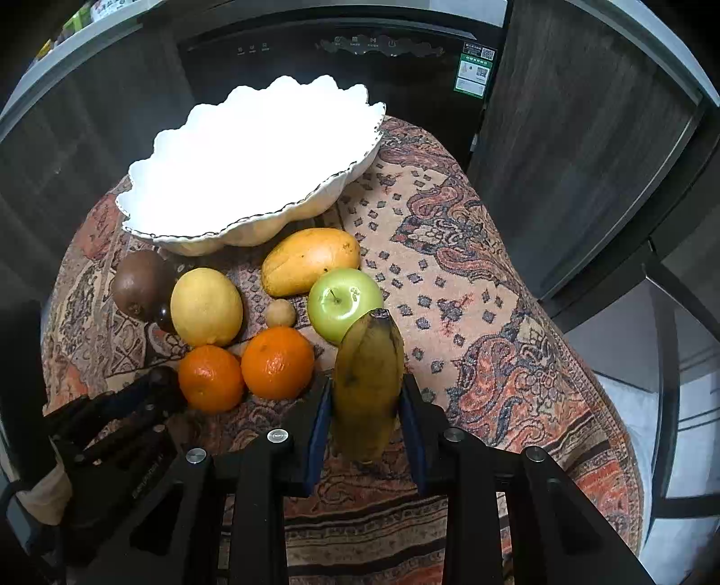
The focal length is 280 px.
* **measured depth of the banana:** 0.09 m
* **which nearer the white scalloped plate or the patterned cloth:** the patterned cloth
